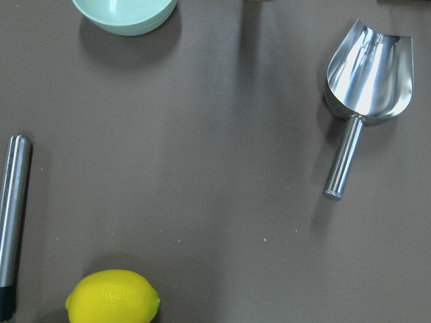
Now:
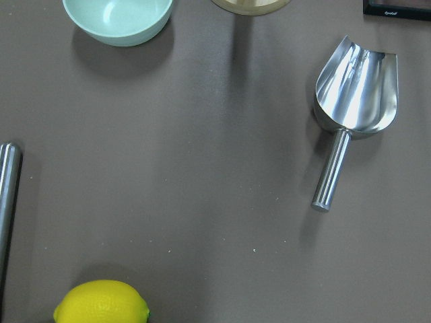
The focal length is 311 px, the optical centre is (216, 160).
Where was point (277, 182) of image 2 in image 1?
[287, 170]
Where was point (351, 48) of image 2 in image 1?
[364, 32]
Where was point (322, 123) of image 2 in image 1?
[334, 110]
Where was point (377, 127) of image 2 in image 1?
[391, 113]
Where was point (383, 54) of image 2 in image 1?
[397, 37]
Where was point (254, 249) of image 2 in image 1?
[264, 239]
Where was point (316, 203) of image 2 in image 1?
[328, 191]
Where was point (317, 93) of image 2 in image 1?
[328, 79]
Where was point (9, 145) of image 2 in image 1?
[19, 136]
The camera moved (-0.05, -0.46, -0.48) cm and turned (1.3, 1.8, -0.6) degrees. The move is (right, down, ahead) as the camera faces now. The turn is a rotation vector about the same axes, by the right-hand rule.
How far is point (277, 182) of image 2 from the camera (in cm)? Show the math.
In image 1: (287, 170)
Lens distortion: small
Without the rotation = (287, 170) rotated by (-1.3, -1.8, 0.6) degrees = (277, 178)
Disparity in y = 178 - 182 = -4 px, too small to triangulate
Estimated depth ≈ 37.4 cm
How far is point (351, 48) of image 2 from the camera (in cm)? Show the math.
In image 1: (364, 32)
Lens distortion: small
Without the rotation = (364, 32) rotated by (-1.3, -1.8, 0.6) degrees = (352, 43)
Disparity in y = 43 - 48 = -5 px, too small to triangulate
Estimated depth ≈ 39.2 cm
